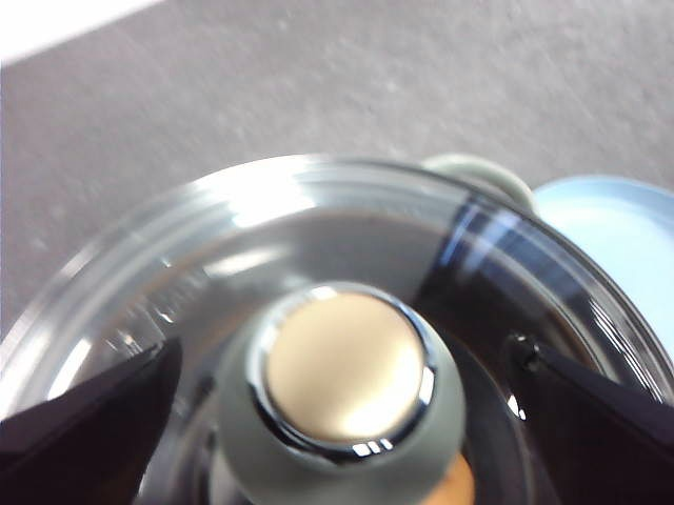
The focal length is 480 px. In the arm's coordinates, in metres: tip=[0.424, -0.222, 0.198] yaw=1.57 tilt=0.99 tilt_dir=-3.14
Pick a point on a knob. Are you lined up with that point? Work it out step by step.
Knob: at (342, 368)
Spot straight below the gripper: (344, 349)
Error right in the image ≈ -0.001 m
Error up in the image ≈ -0.009 m
Image right, in the arm's axes = (cos(yaw), sin(yaw)) = (cos(1.57), sin(1.57)) = (0.001, 1.000)
Image up, in the arm's axes = (-sin(yaw), cos(yaw)) = (-1.000, 0.001)
Move = error right × image right + error up × image up = -0.001 × (0.001, 1.000) + (-0.009) × (-1.000, 0.001) = (0.009, -0.001) m
Target = tip + move = (0.424, -0.222) + (0.009, -0.001) = (0.433, -0.223) m
Distance to move = √(0.009² + (-0.001)²) = 0.009 m
Lined up (within 0.02 m)? 0.009 < 0.02, so yes
